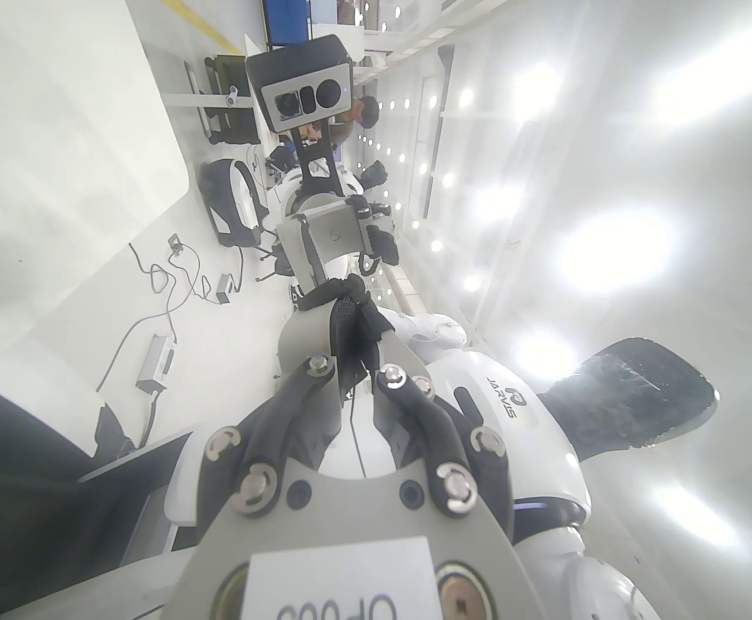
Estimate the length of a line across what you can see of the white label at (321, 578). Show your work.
True span ≈ 3.6 cm
Edge pixels: (245, 578), (435, 578)
Apparent span = 435 - 245 = 190 px
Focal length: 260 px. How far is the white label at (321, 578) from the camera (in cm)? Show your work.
Distance = focal length * true span / apparent span = 260 * 3.6 / 190 = 4.9 cm
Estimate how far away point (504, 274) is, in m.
4.66
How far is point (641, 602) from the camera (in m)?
0.29
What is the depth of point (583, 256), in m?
3.51
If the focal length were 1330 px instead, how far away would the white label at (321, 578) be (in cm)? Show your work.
Distance = focal length * true span / apparent span = 1330 * 3.6 / 190 = 25.2 cm
